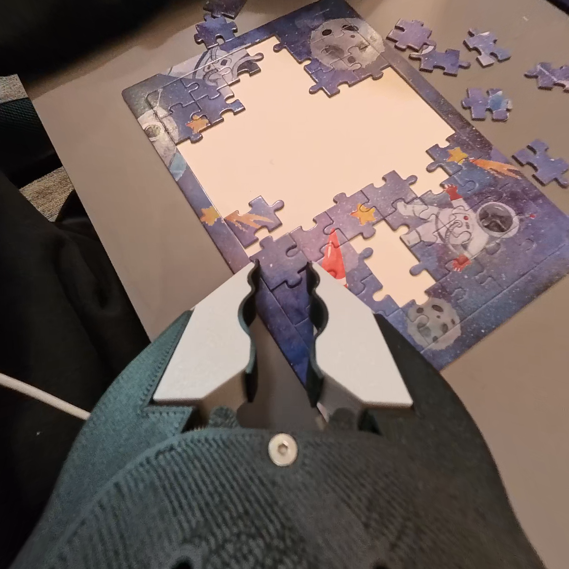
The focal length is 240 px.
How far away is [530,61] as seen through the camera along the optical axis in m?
0.204

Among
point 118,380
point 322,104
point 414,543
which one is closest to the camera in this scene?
point 414,543

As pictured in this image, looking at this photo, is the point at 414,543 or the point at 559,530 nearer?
the point at 414,543

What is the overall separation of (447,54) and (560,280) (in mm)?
205

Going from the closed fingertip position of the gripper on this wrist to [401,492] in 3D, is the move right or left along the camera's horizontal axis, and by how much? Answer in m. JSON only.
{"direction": "right", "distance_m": 0.022}

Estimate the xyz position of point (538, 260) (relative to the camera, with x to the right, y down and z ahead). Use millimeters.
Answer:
(171, -16, 161)

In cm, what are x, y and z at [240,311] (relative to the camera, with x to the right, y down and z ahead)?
(-1.7, 1.0, 9.3)

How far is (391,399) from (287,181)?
0.518 ft

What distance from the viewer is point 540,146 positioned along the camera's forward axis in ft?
0.597

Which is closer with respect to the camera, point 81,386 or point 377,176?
point 81,386

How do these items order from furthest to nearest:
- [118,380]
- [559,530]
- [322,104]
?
[322,104] > [559,530] > [118,380]

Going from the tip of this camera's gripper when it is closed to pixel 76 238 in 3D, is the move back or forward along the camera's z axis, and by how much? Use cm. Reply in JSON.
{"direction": "forward", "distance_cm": 2.6}

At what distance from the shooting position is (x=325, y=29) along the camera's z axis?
21.2cm

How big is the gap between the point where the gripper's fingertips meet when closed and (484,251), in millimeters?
137

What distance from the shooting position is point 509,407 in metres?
0.140

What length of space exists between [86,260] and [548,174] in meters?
0.340

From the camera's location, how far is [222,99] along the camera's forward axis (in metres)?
0.193

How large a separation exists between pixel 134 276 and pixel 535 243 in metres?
0.273

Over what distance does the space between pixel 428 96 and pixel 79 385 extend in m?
0.313

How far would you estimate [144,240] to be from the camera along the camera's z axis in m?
0.165

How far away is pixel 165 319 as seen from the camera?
5.99 inches

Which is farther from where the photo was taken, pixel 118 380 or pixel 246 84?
pixel 246 84

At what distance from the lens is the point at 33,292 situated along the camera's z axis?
0.136 meters

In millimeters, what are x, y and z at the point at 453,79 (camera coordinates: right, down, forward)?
(142, -172, 200)

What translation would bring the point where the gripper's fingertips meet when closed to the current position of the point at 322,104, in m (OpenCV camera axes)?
(0.031, -0.131, 0.040)

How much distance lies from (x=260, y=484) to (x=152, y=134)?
230mm

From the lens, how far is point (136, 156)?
181mm
